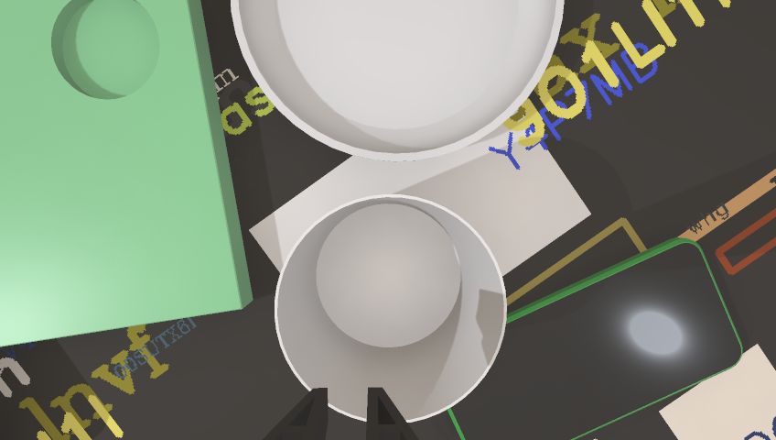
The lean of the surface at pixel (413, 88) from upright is 90 deg.
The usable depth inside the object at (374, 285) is 0.07 m.
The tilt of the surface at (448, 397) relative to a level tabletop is 87 deg.
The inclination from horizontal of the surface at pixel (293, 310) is 87 deg.
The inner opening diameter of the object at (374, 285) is 0.08 m.
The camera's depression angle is 87 deg.
